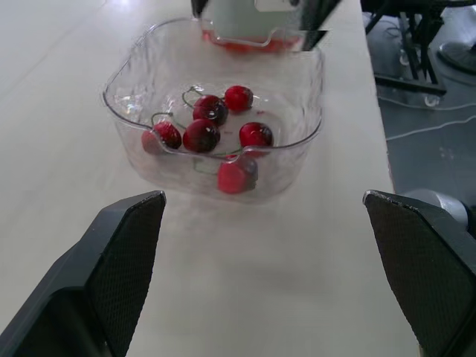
[request] Tell me how far into the scene the dark red cherries sits, measured from the camera.
[reply] 24.5 cm.
[request] How wide is the dark red cherries from the gripper's point of view?
[reply] 3.2 cm.
